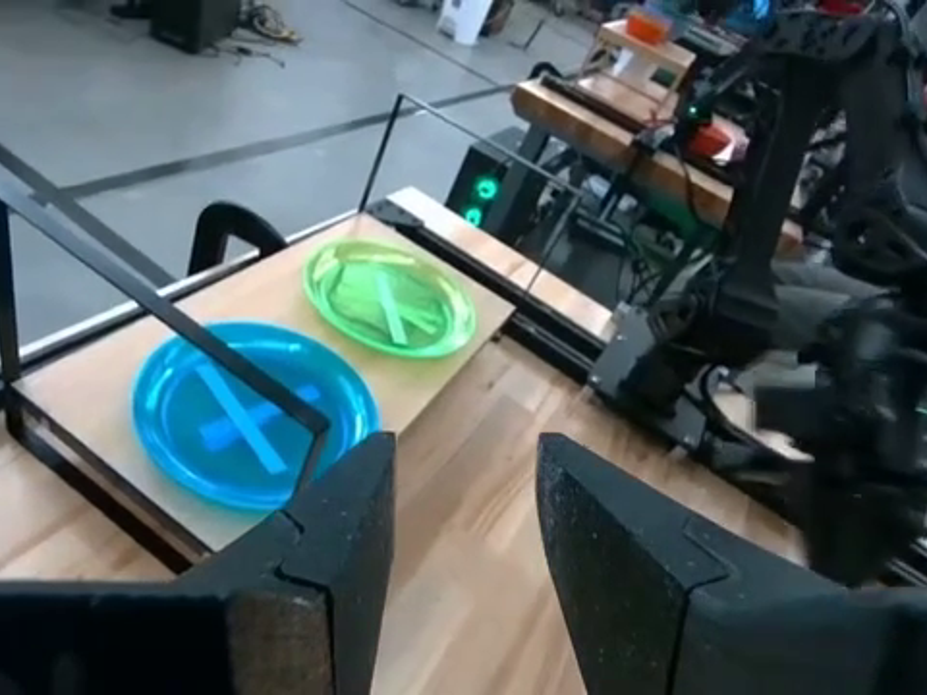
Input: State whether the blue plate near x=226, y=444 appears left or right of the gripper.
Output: Left
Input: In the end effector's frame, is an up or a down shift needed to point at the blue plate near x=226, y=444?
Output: Down
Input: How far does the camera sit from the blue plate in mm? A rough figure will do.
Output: 390 mm
